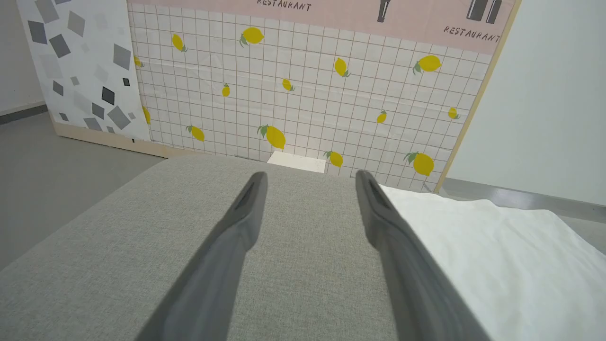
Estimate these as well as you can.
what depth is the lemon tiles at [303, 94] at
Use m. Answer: 0.862
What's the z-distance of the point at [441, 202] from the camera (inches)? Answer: 15.4
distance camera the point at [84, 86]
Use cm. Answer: 98.0
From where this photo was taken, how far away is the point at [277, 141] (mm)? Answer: 971
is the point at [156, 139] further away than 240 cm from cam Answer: Nope.
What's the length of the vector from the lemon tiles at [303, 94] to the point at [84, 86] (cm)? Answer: 97.1
